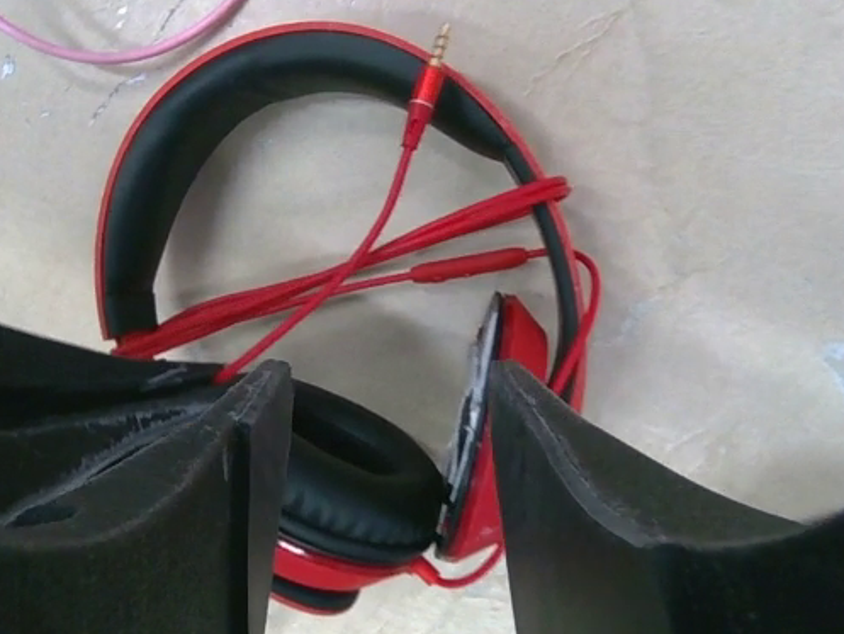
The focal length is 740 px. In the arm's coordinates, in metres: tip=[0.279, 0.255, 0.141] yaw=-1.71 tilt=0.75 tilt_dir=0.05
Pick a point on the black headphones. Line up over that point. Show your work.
Black headphones: at (365, 495)
Where the gripper would land: (453, 283)
Error right in the picture ≈ -0.018 m
Error up in the picture ≈ -0.053 m
Picture right, in the arm's axes = (cos(yaw), sin(yaw)) = (cos(-1.71), sin(-1.71)) = (-0.139, -0.990)
Picture up, in the arm's axes = (-sin(yaw), cos(yaw)) = (0.990, -0.139)
Move = error right * picture right + error up * picture up = -0.018 * (-0.139, -0.990) + (-0.053) * (0.990, -0.139) = (-0.050, 0.025) m
Goal = tip + move = (0.279, 0.255) + (-0.050, 0.025) = (0.229, 0.280) m
Distance to move = sqrt((-0.050)^2 + 0.025^2) = 0.056 m
Lined up before moving (within 0.02 m)? 0.056 >= 0.02, so no
